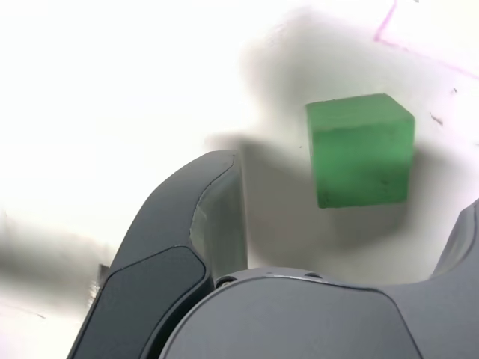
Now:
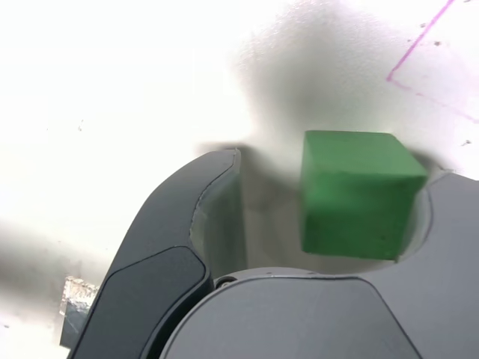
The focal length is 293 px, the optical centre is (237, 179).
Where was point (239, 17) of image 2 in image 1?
[238, 2]
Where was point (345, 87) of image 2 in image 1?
[338, 53]
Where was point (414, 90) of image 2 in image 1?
[400, 48]
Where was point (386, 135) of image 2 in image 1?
[380, 95]
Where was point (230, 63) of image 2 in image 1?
[233, 44]
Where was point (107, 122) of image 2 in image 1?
[127, 113]
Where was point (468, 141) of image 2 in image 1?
[454, 89]
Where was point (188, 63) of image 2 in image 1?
[196, 50]
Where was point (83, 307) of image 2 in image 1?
hidden
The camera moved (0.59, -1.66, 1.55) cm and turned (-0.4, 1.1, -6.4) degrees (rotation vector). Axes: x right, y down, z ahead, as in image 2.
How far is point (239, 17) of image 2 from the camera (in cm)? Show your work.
Match in image 1: (238, 2)
Lens distortion: small
With the camera's turn undone = (238, 2) rotated by (0.4, -1.1, 6.4) degrees = (252, 0)
Shift in y = 0 - 17 = -17 px
Pixels from centre = 0 - 179 = -179 px
Depth = (focal length * move down - pixels from centre * move ahead) / shift = (293 * (-1.66) - (-179) * 1.55) / (-17) = (-486.38 - (-277.45)) / (-17) = -208.93 / (-17) = 12.3 cm
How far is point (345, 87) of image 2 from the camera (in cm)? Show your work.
Match in image 1: (338, 53)
Lens distortion: small
With the camera's turn undone = (338, 53) rotated by (0.4, -1.1, 6.4) degrees = (345, 63)
Shift in y = 63 - 87 = -24 px
Pixels from centre = 63 - 179 = -116 px
Depth = (focal length * move down - pixels from centre * move ahead) / shift = (293 * (-1.66) - (-116) * 1.55) / (-24) = (-486.38 - (-179.8)) / (-24) = -306.58 / (-24) = 12.8 cm
